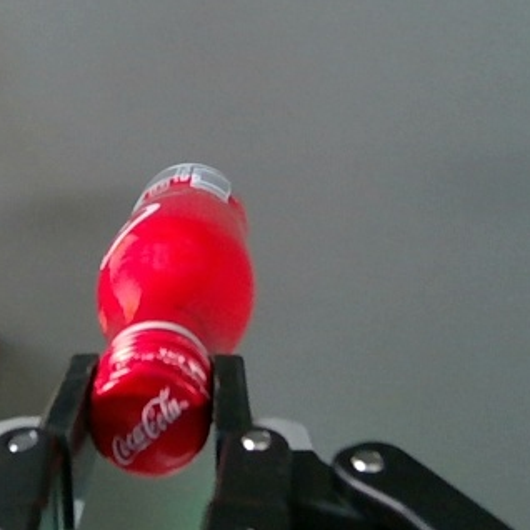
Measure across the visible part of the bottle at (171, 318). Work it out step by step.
Actual size ≈ 4.4 cm
Edge pixels: (99, 315), (245, 323)
Apparent size = √((245 − 99)² + (323 − 315)²) = 146 px
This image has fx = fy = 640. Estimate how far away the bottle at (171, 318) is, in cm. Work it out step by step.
Distance from the camera = focal length × actual size ÷ apparent size = 640 × 4.4 ÷ 146 = 19.3 cm
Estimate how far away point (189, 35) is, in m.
0.59
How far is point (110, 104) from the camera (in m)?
0.61
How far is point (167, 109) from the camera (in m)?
0.61
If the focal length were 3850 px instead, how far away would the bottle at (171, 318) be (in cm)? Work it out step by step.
Distance from the camera = focal length × actual size ÷ apparent size = 3850 × 4.4 ÷ 146 = 116.0 cm
